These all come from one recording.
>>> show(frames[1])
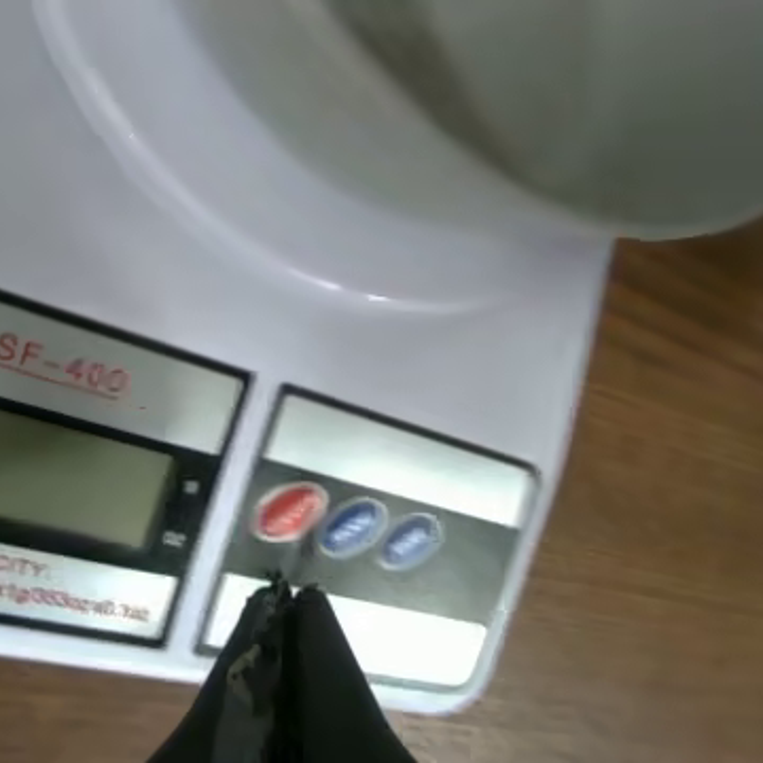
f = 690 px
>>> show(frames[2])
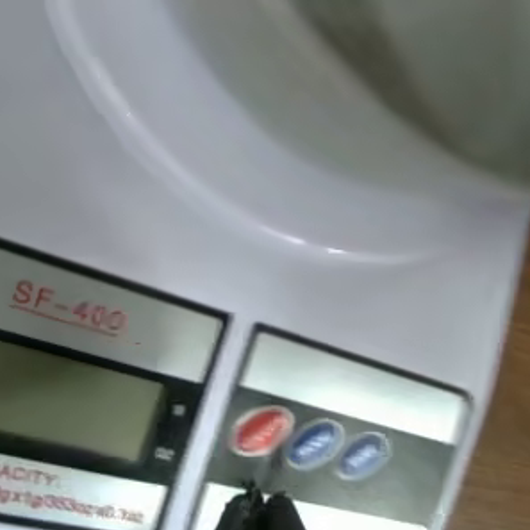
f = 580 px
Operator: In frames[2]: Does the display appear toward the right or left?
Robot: left
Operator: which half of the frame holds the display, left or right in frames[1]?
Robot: left
